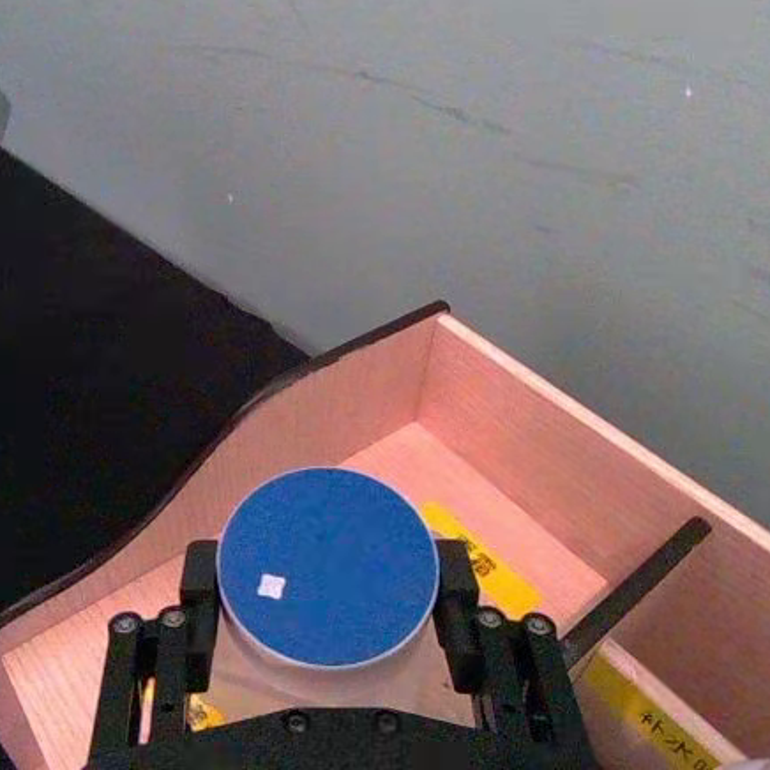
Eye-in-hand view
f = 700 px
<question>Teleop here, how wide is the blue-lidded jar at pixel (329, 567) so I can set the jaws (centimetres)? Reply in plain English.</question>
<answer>The physical width of the blue-lidded jar at pixel (329, 567) comes out to 4.6 centimetres.</answer>
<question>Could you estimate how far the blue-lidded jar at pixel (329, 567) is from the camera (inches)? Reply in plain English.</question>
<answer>Measured from the camera, the blue-lidded jar at pixel (329, 567) is 5.7 inches away.</answer>
